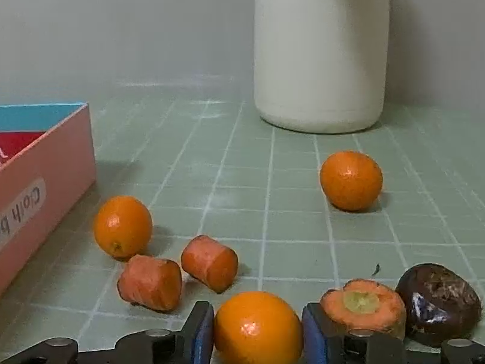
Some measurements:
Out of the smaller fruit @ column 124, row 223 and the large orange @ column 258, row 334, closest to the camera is the large orange.
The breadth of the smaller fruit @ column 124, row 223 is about 0.032 m.
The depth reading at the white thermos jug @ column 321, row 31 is 0.358 m.
